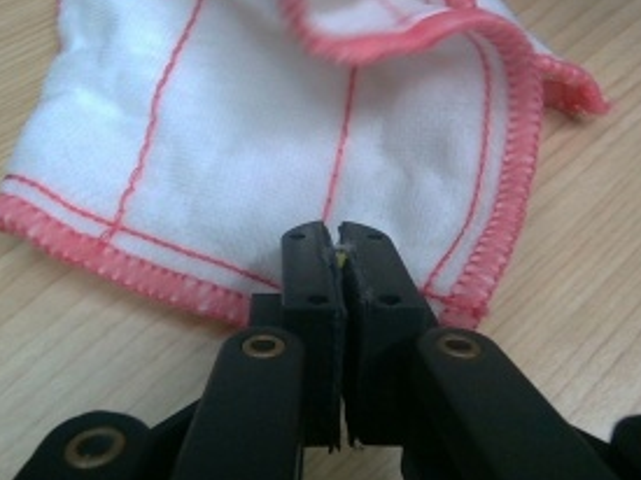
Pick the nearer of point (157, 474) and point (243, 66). point (157, 474)
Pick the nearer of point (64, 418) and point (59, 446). point (59, 446)
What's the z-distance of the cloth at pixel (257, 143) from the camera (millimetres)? 116 millimetres
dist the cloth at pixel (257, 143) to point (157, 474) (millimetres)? 77 millimetres
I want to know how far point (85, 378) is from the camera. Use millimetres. 102 millimetres
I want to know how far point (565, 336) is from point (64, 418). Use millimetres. 106 millimetres
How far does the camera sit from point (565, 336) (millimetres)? 111 millimetres
